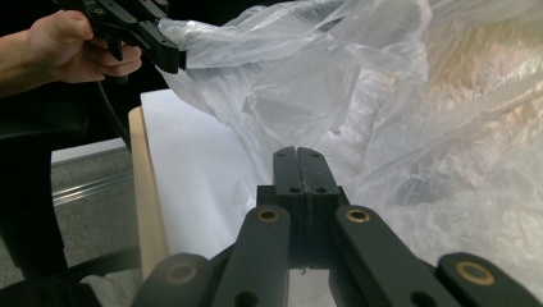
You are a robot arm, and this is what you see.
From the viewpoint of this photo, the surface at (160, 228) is 28.4 cm away.
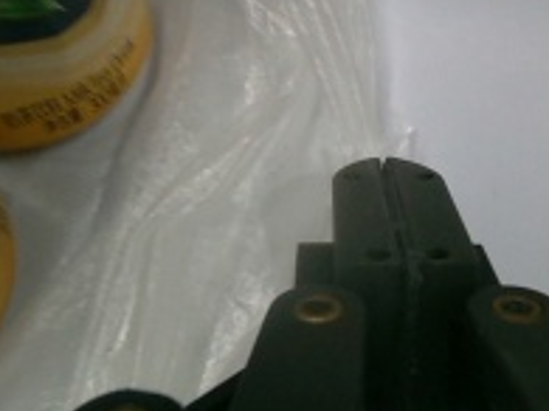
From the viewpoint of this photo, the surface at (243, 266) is 11.2 cm away.
